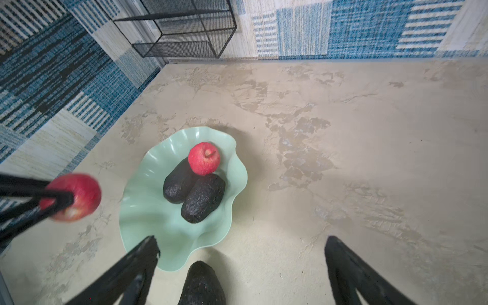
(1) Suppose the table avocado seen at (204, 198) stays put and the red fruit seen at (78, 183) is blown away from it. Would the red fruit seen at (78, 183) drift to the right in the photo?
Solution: no
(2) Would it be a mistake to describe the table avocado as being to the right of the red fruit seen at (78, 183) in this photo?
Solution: no
